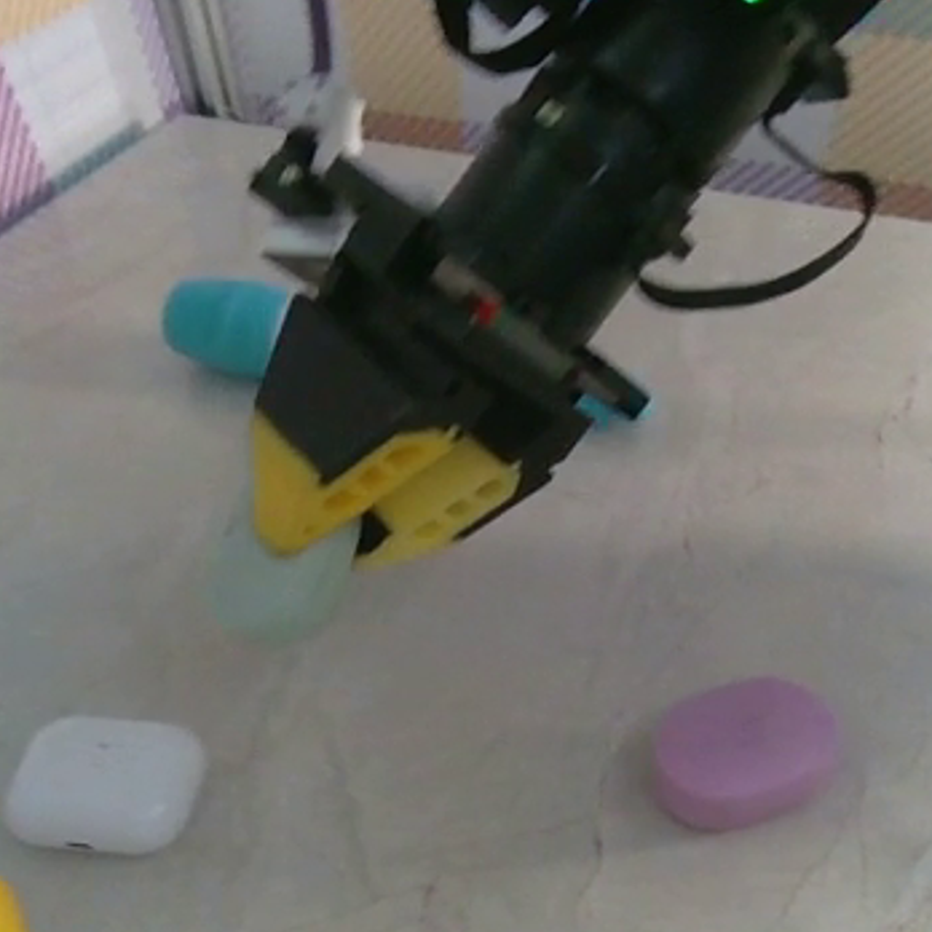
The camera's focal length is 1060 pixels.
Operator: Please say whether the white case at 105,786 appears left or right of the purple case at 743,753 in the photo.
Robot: Left
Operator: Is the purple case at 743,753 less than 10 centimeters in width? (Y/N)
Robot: Y
